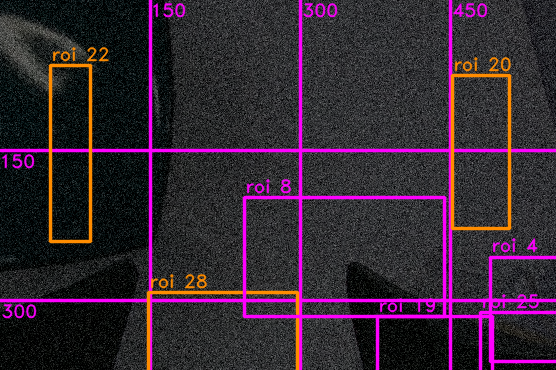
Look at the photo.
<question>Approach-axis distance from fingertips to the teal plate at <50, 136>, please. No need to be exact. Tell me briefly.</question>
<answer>About 4 inches, forward only.</answer>
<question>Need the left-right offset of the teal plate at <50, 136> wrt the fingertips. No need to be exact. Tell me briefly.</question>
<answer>Probably 5 inches to the left.</answer>
